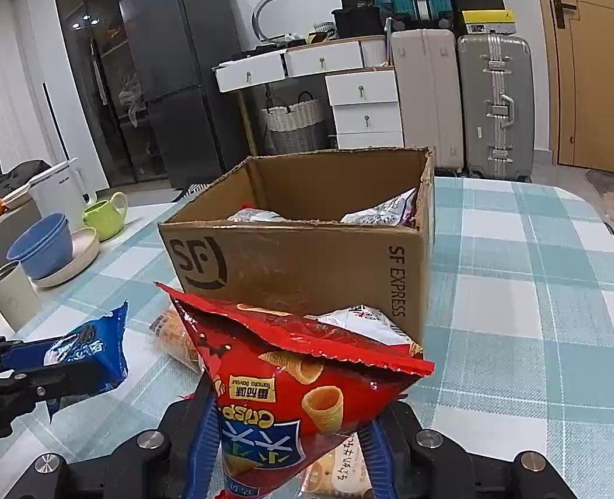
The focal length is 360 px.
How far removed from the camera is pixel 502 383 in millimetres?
239

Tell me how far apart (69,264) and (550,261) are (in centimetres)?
94.9

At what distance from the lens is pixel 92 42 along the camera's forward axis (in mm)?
2650

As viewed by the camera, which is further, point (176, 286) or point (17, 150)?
point (17, 150)

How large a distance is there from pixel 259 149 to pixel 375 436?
2.952 meters

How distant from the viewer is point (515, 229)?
0.434 meters

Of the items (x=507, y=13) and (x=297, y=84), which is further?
(x=297, y=84)

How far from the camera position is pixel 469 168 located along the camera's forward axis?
185.0 cm

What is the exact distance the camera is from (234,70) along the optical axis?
86.10 inches

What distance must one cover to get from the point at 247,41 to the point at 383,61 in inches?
56.33

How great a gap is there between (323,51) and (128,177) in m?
2.554

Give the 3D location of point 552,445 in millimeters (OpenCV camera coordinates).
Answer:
(177, 131, 180)

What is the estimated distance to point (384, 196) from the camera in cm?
40.9

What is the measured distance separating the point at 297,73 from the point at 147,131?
1718 mm

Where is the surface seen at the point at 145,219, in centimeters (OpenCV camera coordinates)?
(-51.2, -10.5, 105.9)

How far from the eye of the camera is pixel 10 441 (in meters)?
0.236

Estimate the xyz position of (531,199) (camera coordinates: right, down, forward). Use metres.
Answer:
(0.373, -0.092, 0.510)

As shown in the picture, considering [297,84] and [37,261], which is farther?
[297,84]

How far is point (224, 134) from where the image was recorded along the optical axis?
105.59 inches

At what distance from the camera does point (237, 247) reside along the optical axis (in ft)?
0.955

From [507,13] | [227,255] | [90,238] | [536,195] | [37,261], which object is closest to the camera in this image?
[227,255]

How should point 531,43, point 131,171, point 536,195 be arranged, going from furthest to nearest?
1. point 131,171
2. point 531,43
3. point 536,195

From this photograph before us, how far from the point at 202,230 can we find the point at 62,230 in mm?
679
